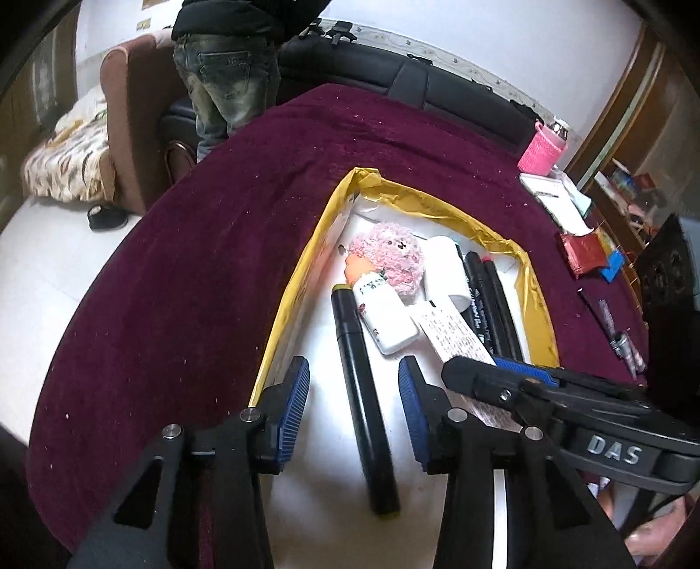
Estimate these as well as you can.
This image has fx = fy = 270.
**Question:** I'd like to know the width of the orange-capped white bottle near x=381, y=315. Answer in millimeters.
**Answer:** The width across the orange-capped white bottle near x=381, y=315 works out to 26 mm.

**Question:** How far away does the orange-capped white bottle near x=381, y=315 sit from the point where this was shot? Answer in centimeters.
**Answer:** The orange-capped white bottle near x=381, y=315 is at a depth of 15.6 cm.

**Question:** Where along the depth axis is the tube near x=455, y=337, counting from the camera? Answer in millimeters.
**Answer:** From where the picture was taken, the tube near x=455, y=337 is about 142 mm away.

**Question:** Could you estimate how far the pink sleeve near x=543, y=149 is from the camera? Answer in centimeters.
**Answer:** The pink sleeve near x=543, y=149 lies at roughly 42.7 cm from the camera.

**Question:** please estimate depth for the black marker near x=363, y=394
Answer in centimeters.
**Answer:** The black marker near x=363, y=394 appears at a camera distance of 13.5 cm.

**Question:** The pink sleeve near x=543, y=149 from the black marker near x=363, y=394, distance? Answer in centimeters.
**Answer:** In the real scene, the pink sleeve near x=543, y=149 and the black marker near x=363, y=394 are separated by 65.2 cm, point to point.

